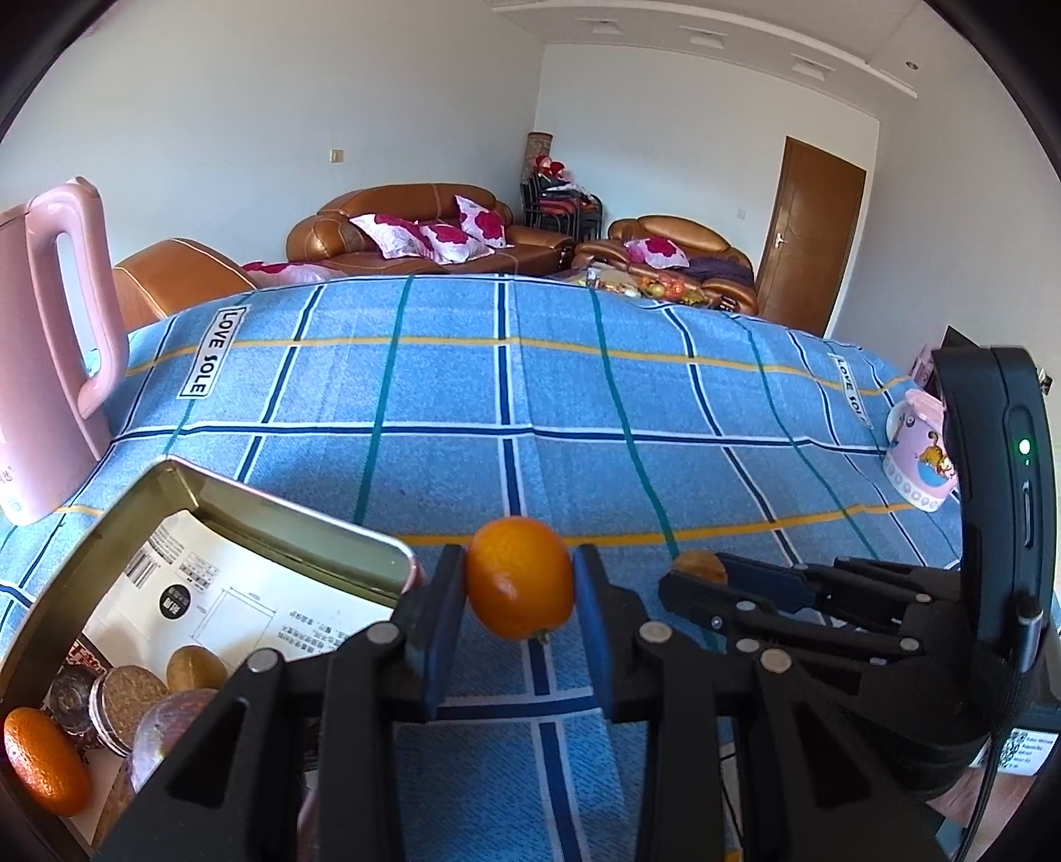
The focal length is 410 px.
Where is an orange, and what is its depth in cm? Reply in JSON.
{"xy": [519, 579], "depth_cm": 11.0}
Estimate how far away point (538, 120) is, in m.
3.257
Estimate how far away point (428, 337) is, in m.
0.278
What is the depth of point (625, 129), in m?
2.973
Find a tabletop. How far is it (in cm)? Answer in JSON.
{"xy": [465, 398], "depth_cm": 25.3}
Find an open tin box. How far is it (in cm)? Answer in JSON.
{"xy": [199, 504], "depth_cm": 16.1}
